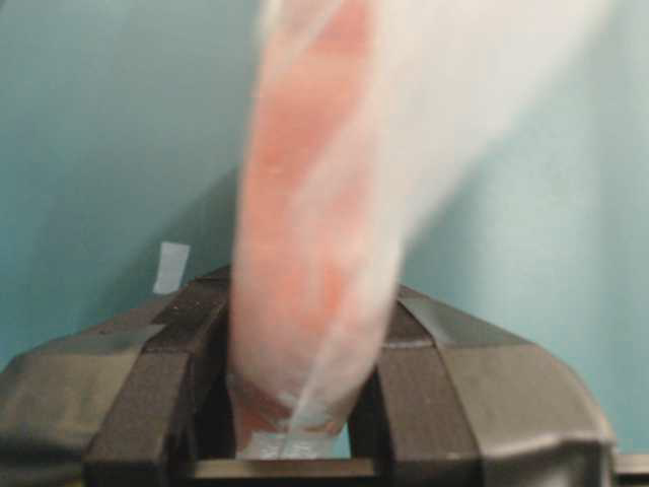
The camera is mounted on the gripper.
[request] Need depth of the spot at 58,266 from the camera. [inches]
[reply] 7.1in
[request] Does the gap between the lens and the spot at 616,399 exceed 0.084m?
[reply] yes
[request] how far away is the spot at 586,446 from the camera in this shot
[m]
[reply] 0.067m
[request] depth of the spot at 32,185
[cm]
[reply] 18.7cm
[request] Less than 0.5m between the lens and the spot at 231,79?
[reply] yes
